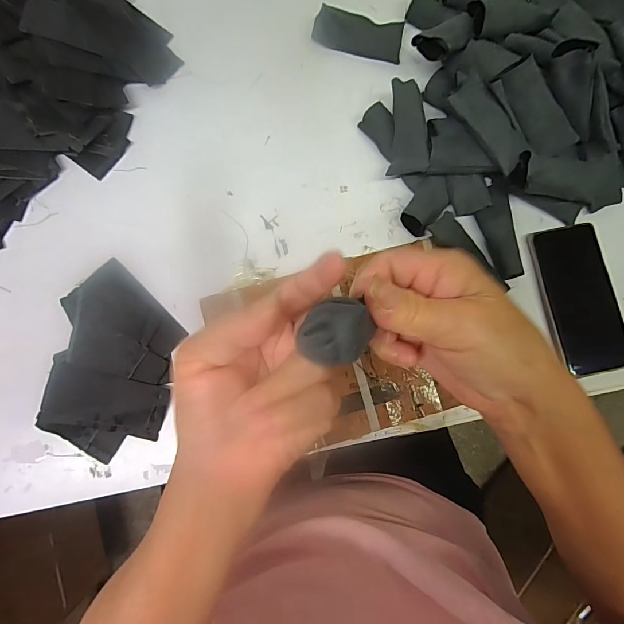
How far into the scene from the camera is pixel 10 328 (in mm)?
381

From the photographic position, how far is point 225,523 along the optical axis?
0.184m

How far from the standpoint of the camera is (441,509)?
1.208ft

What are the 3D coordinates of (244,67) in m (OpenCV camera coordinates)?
(-0.078, -0.283, 0.438)

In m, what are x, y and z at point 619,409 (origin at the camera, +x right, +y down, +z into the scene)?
(0.942, 0.298, 1.096)

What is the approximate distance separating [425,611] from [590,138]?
0.446 meters

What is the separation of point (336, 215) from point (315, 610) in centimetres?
35.0

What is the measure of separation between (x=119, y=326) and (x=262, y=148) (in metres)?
0.248

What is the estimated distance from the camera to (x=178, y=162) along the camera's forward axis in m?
0.415

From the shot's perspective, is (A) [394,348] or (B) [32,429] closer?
(A) [394,348]

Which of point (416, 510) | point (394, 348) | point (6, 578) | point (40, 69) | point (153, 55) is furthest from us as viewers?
point (6, 578)

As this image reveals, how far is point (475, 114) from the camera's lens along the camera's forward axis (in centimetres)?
36.1

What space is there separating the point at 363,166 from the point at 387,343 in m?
0.275

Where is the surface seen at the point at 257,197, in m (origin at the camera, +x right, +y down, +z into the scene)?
(-0.060, -0.127, 0.412)

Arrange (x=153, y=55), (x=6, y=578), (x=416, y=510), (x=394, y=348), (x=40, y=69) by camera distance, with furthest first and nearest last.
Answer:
(x=6, y=578)
(x=153, y=55)
(x=40, y=69)
(x=416, y=510)
(x=394, y=348)

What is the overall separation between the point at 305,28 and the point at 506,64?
0.235m

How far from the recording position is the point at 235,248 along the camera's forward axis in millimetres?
399

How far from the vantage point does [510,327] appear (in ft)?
0.542

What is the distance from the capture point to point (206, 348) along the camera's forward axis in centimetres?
16.4

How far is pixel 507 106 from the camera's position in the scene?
13.93 inches

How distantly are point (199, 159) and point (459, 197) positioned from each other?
0.939 ft

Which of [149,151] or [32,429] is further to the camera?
[149,151]
